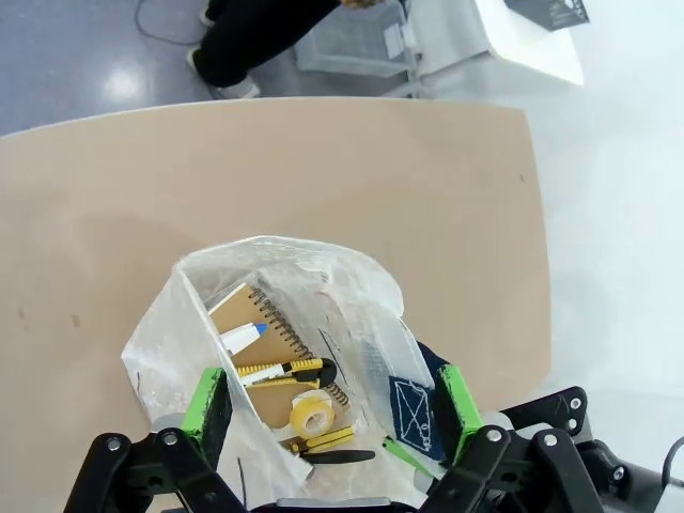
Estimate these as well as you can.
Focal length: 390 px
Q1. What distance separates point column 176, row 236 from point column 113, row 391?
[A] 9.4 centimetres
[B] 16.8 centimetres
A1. [B] 16.8 centimetres

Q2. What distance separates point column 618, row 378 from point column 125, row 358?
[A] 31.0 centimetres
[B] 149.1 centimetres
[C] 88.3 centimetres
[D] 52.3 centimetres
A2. [B] 149.1 centimetres

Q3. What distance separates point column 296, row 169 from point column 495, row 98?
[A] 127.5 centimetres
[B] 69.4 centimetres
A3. [A] 127.5 centimetres

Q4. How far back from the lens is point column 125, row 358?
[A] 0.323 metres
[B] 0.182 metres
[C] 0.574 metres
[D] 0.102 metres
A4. [A] 0.323 metres

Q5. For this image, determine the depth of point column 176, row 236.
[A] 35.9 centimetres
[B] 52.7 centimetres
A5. [A] 35.9 centimetres

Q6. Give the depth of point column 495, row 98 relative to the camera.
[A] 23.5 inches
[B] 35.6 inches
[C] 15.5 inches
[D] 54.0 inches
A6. [D] 54.0 inches

